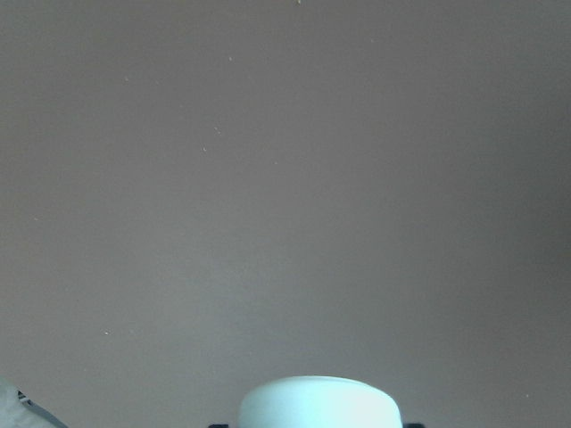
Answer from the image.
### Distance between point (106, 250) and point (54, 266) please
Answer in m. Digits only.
0.080

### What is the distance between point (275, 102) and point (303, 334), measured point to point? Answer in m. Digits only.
0.282

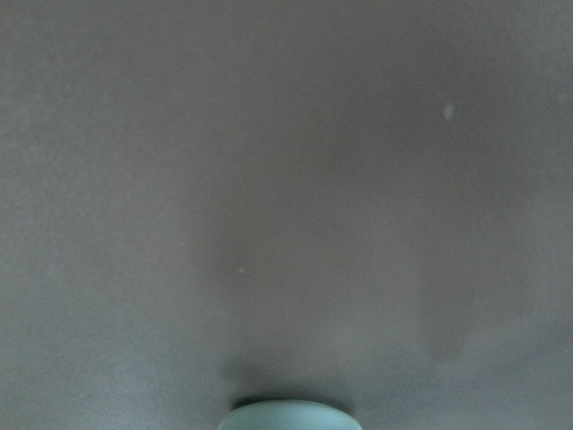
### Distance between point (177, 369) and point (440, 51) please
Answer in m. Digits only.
0.123

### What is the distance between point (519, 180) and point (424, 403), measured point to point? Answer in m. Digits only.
0.108

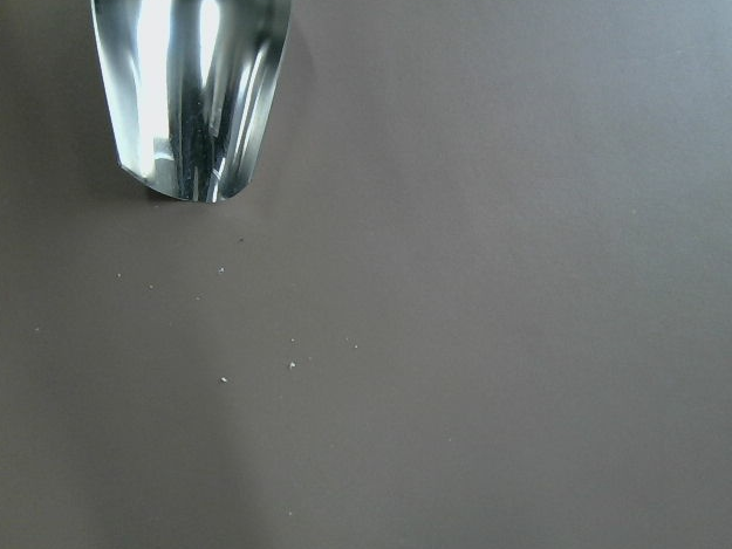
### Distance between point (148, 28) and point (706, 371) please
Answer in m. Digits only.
0.371

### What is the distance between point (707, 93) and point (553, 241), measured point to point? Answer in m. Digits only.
0.130

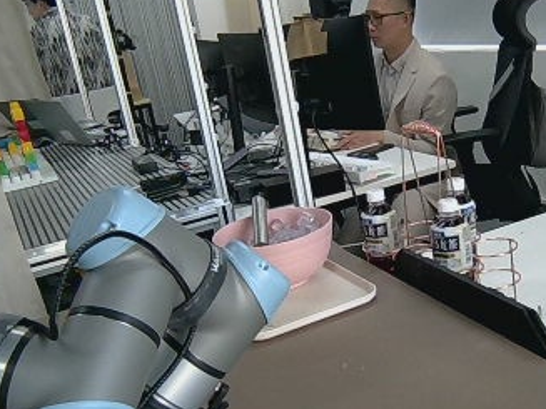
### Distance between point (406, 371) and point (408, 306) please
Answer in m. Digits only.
0.192

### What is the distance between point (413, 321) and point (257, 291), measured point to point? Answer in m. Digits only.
0.409

